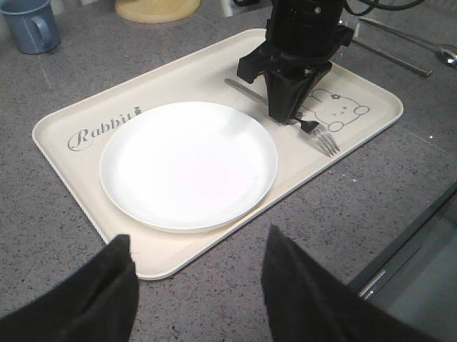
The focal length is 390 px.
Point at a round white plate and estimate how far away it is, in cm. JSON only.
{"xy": [187, 166], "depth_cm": 41.3}
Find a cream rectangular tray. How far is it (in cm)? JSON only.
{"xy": [348, 103], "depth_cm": 47.6}
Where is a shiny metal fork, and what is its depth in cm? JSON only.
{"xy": [319, 135], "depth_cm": 42.8}
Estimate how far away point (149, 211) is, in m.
0.38
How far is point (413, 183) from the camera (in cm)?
39.0
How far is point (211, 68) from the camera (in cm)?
54.2
